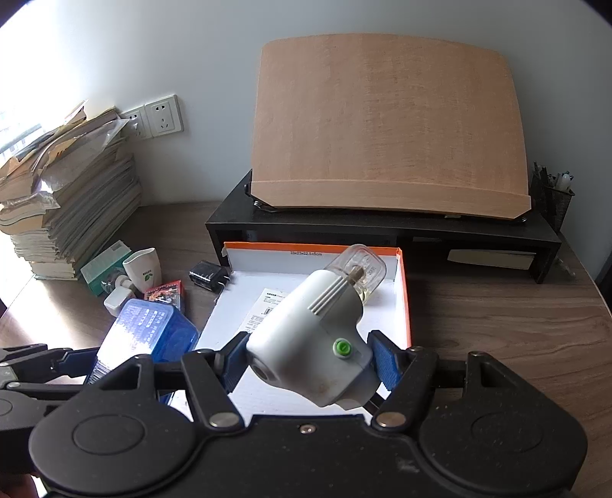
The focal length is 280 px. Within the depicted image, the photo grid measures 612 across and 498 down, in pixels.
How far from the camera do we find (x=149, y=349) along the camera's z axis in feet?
0.477

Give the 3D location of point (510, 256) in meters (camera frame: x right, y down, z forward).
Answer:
(0.279, -0.017, 0.323)

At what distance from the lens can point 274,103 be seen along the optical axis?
0.346 metres

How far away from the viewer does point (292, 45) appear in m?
0.327

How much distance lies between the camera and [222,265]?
0.397 m

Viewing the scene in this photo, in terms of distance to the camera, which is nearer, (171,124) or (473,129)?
(473,129)

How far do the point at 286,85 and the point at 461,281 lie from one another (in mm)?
356

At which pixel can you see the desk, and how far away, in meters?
(497, 326), 0.276 meters

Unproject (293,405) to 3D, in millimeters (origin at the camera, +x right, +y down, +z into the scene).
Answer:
(-13, 125, 239)

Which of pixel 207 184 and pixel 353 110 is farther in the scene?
pixel 207 184

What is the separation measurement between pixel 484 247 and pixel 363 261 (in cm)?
27.1

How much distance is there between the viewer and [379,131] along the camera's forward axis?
32.5 cm

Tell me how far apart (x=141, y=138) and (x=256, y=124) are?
34.7cm

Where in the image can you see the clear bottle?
(371,271)

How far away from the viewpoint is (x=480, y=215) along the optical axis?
0.300 m

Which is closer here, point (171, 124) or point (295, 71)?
point (295, 71)

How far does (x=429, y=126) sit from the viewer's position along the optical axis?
31.0 cm

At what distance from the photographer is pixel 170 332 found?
0.157m

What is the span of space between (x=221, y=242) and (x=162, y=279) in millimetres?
119
